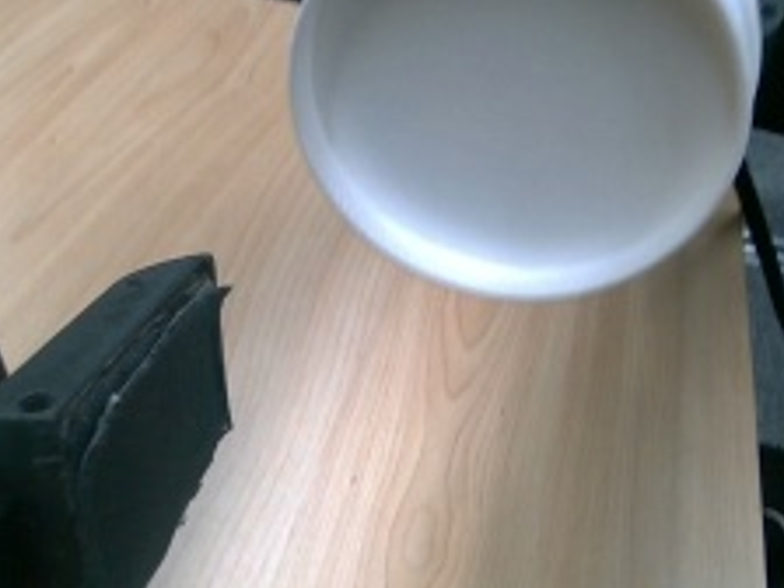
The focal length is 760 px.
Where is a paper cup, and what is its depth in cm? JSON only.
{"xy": [523, 82], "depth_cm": 9.9}
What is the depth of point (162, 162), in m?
0.414
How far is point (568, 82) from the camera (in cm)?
9.7
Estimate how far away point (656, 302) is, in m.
0.387
